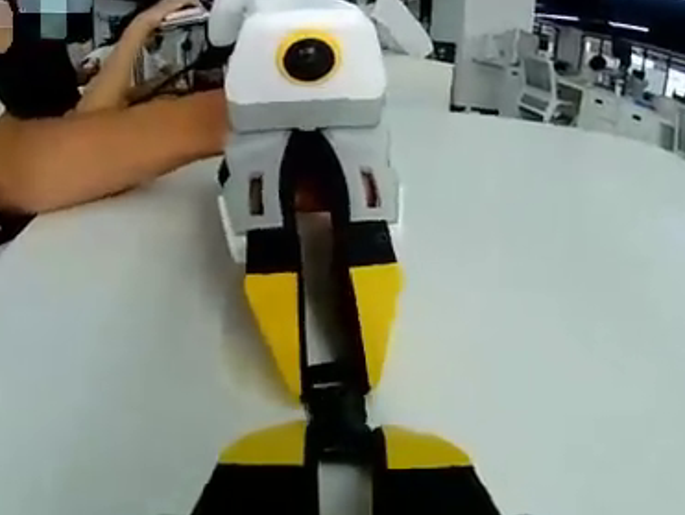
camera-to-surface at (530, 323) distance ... 18cm
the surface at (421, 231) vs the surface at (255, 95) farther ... the surface at (421, 231)
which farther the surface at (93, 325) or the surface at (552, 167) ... the surface at (552, 167)
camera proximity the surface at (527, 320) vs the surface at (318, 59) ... the surface at (318, 59)
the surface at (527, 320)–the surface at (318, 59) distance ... 16cm
